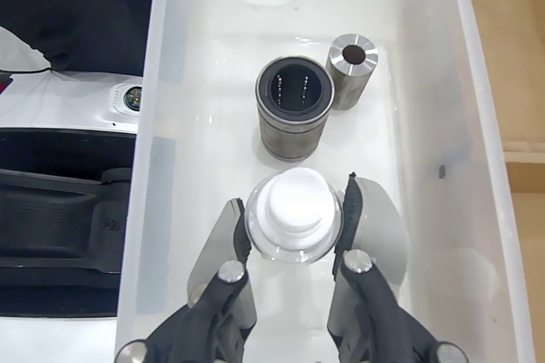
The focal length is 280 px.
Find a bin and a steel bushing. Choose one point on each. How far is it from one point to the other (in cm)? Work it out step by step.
Bin: pixel (482, 137), depth ~ 15.2 cm
Steel bushing: pixel (352, 70), depth ~ 20.4 cm
Gap across the image ~ 8.9 cm
Depth gap = 20.4 - 15.2 = 5.2 cm
Total distance = sqrt(gap across the image**2 + depth gap**2) = sqrt(8.9**2 + 5.2**2) = 10.3 cm
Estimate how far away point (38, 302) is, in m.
0.447
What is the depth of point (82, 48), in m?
0.465
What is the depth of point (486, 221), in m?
0.150
